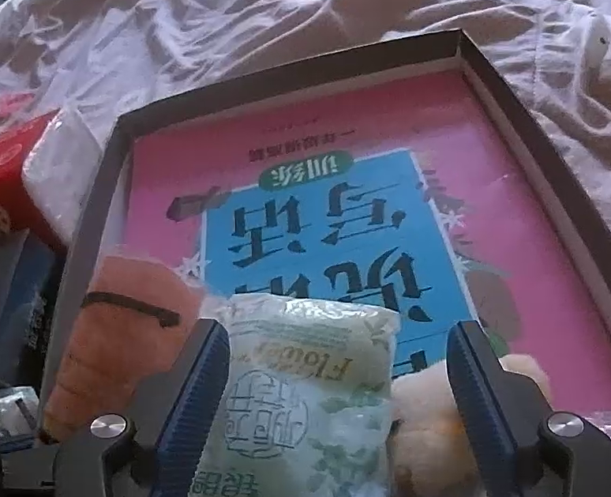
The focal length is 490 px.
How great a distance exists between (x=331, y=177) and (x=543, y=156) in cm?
10.7

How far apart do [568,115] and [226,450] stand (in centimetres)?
23.2

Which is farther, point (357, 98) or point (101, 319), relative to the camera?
point (357, 98)

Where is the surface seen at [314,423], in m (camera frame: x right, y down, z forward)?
(0.002, 0.046, 0.123)

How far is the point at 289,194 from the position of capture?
250 millimetres

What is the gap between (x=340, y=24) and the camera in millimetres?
338

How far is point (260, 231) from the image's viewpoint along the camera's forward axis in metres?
0.239

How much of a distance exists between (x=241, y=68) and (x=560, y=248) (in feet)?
0.798

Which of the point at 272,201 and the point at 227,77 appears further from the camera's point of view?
the point at 227,77

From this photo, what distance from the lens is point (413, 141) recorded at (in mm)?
252

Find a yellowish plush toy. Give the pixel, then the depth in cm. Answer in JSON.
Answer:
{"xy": [429, 423], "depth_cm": 12.2}

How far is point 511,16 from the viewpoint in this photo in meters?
0.304

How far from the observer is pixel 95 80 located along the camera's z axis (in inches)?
16.37

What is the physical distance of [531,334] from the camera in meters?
0.171

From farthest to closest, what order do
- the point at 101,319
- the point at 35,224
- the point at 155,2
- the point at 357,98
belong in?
1. the point at 155,2
2. the point at 357,98
3. the point at 35,224
4. the point at 101,319

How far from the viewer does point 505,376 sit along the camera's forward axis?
93 millimetres

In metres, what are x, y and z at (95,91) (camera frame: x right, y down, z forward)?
(-0.197, -0.140, 0.405)

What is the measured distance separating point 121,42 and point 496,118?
0.403 m

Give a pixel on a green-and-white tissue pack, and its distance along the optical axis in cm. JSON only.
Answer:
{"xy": [308, 419], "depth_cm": 12.3}
